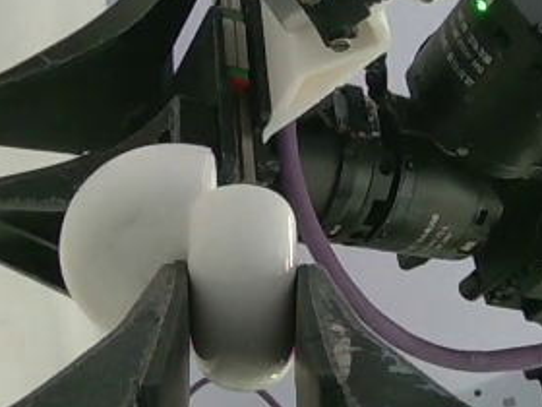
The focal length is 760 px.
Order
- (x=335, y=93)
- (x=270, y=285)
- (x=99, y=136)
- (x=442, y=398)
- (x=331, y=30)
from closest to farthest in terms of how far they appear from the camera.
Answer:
(x=442, y=398)
(x=270, y=285)
(x=331, y=30)
(x=335, y=93)
(x=99, y=136)

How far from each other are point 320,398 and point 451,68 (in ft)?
0.53

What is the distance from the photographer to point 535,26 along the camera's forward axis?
0.22 m

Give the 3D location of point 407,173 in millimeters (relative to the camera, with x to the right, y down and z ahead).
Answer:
(47, -11, 265)

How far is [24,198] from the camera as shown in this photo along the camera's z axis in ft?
0.76

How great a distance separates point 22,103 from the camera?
0.858ft

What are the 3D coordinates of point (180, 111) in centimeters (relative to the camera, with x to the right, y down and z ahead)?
(-2.5, -2.5, 20.5)

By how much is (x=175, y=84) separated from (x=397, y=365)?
0.17 meters

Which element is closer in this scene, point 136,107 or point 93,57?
point 93,57

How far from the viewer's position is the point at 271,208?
0.14m

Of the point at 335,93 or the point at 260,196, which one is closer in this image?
the point at 260,196

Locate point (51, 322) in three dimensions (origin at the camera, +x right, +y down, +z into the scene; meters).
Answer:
(-0.142, 0.077, 0.488)

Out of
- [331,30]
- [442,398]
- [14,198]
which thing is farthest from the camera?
[14,198]

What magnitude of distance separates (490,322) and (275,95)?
71.5cm

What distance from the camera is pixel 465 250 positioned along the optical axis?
29.3 cm

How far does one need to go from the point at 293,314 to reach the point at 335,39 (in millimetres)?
79

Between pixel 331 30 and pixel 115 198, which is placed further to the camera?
pixel 331 30

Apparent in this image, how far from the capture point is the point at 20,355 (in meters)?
0.42

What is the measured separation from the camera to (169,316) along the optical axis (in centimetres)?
11.4

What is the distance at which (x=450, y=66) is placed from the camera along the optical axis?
0.24 metres

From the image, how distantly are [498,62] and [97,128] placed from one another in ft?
0.47

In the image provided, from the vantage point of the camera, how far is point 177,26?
0.24m

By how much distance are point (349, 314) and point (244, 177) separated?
0.10m
